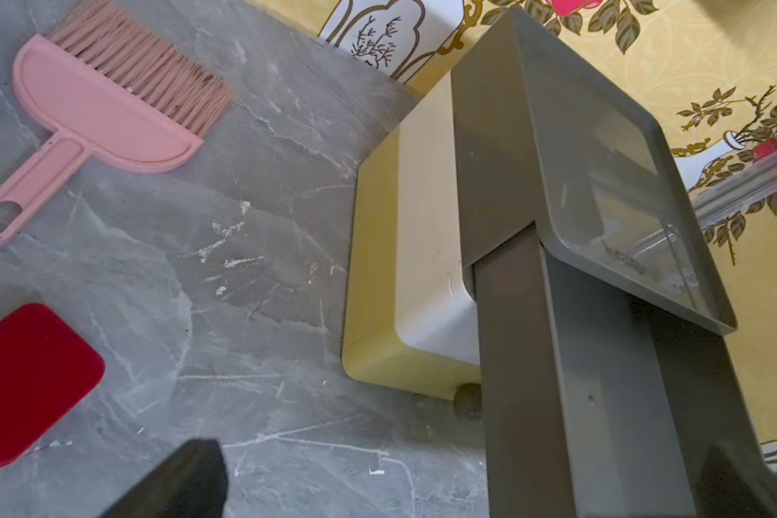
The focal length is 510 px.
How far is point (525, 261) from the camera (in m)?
0.269
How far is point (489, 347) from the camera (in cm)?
26.9
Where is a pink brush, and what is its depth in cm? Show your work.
Location: (130, 105)
Endpoints: (0, 245), (155, 37)
Apparent size = √((155 - 0)² + (245 - 37)²) = 259 px
Actual size ≈ 18.5 cm
Depth = focal length × actual size / apparent size = 510 × 18.5 / 259 = 36.4 cm
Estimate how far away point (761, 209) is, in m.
0.882
